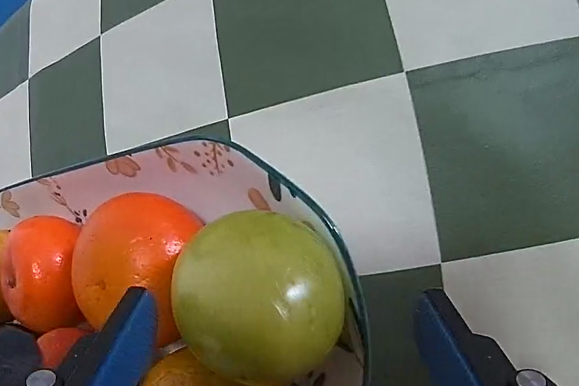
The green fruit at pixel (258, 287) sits 111 mm from the camera.
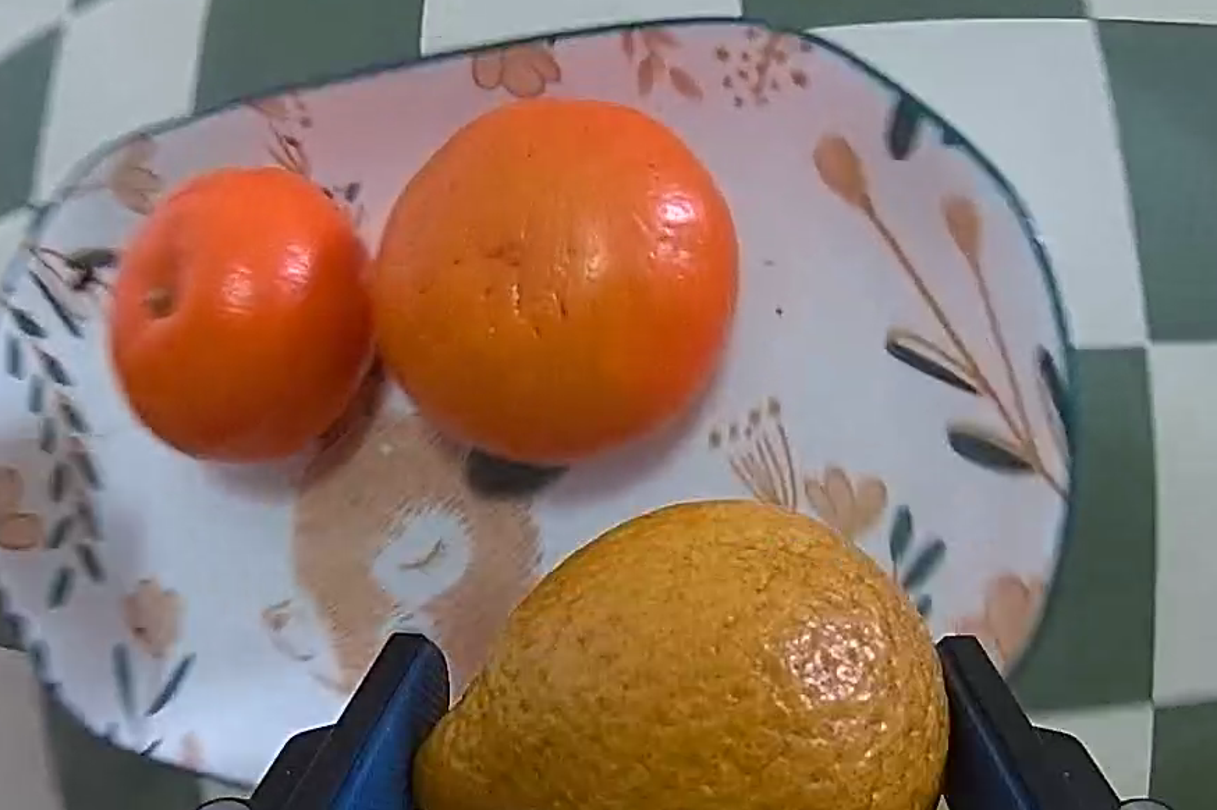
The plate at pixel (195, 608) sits 191 mm from the camera.
